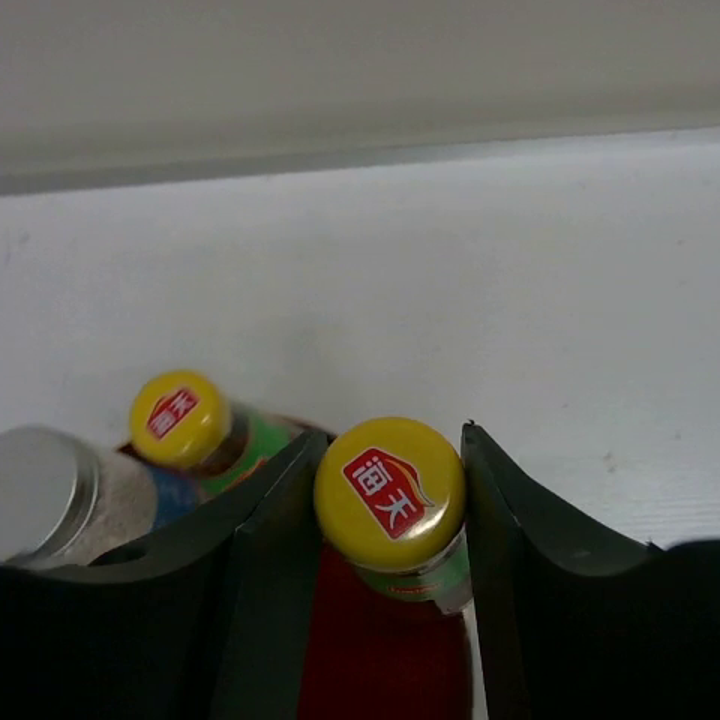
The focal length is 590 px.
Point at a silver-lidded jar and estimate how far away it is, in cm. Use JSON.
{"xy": [42, 498], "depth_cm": 23.7}
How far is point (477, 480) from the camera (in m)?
0.110
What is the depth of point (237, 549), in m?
0.077
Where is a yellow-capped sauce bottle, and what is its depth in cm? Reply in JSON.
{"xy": [192, 431], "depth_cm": 19.8}
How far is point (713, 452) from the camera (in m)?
0.359
